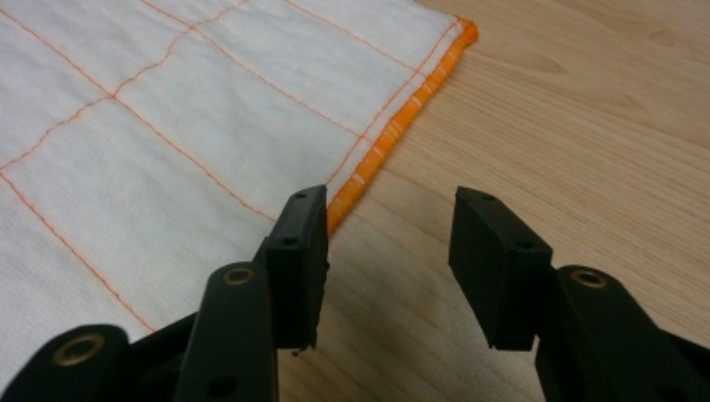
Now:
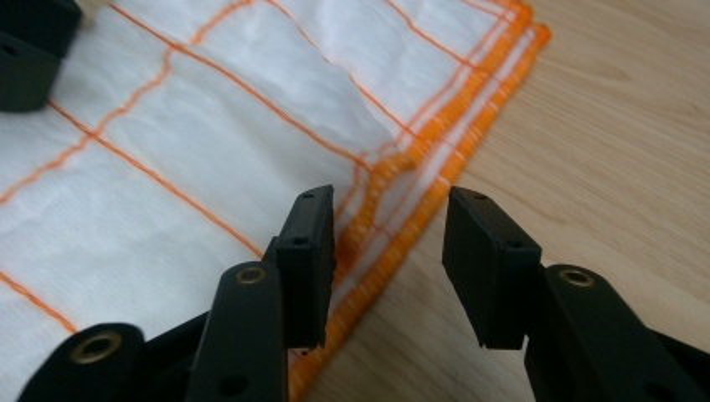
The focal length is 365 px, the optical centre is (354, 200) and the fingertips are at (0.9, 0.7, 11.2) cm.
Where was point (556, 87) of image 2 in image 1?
[486, 81]
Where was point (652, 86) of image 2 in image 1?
[587, 78]
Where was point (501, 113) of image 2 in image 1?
[425, 107]
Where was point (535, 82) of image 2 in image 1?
[465, 77]
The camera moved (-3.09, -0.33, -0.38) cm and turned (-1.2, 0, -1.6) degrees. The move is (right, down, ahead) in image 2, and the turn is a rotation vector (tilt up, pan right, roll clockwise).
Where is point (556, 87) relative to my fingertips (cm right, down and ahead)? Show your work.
In image 1: (486, 81)
Lens distortion: small
Without the rotation = (486, 81) rotated by (1.2, 0, 1.6) degrees = (490, 76)
Shift in x = 490 - 556 = -66 px
Pixels from centre = 490 - 354 = 136 px
Depth = (focal length · move right - pixels from centre · move ahead) / shift = (365 · (-3.09) - 136 · (-0.38)) / (-66) = (-1127.85 - (-51.68)) / (-66) = -1076.17 / (-66) = 16.3 cm
Right of the camera = (x - centre x) · depth / focal length = (556 - 354) · 16.3 / 365 = 9.0 cm
Down from the camera = (y - centre y) · depth / focal length = (87 - 200) · 16.3 / 365 = -5.0 cm
Offset = (right, down, depth) - fingertips = (9.0, -5.0, 16.3) - (0.9, 0.7, 11.2) = (8.1, -5.7, 5.1) cm
Between the fingers? no
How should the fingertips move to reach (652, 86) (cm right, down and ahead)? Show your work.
In image 1: (587, 78)
Lens distortion: small
Without the rotation = (587, 78) rotated by (1.2, 0, 1.6) degrees = (592, 76)
Shift in x = 592 - 652 = -60 px
Pixels from centre = 592 - 354 = 238 px
Depth = (focal length · move right - pixels from centre · move ahead) / shift = (365 · (-3.09) - 238 · (-0.38)) / (-60) = (-1127.85 - (-90.44)) / (-60) = -1037.41 / (-60) = 17.3 cm
Right of the camera ≈ 14.3 cm
Down from the camera ≈ -5.5 cm
Offset = (right, down, depth) - fingertips = (14.3, -5.5, 17.3) - (0.9, 0.7, 11.2) = (13.4, -6.2, 6.1) cm
Between the fingers? no
